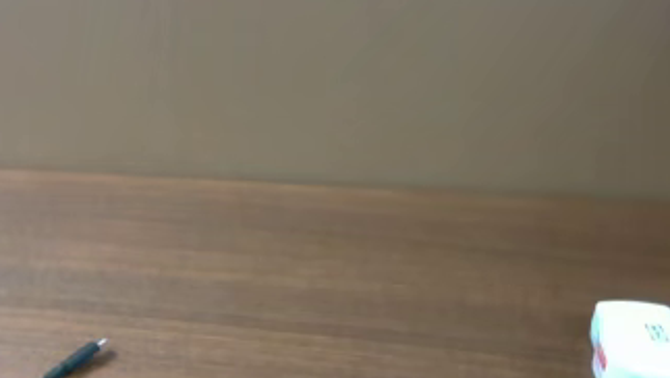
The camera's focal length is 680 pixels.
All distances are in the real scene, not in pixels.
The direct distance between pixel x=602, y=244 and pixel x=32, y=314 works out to 43.0 cm.
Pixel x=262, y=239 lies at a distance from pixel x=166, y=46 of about 20.7 cm.
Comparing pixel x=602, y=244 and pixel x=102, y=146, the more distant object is pixel x=102, y=146.
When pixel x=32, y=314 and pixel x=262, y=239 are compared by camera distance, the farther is pixel x=262, y=239.
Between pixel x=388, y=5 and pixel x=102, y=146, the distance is 31.0 cm.
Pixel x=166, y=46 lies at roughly 61.1 cm from the camera.
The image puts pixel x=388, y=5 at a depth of 57.5 cm.
